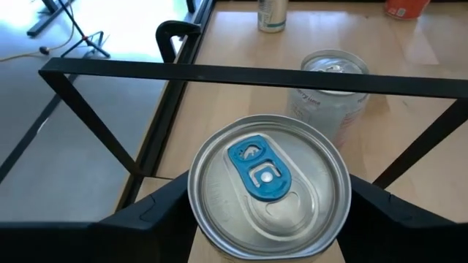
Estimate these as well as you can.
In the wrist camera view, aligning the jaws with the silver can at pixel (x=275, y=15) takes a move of 5.6 centimetres right and 10.9 centimetres up.
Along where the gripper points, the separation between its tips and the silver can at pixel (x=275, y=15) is 35.3 centimetres.
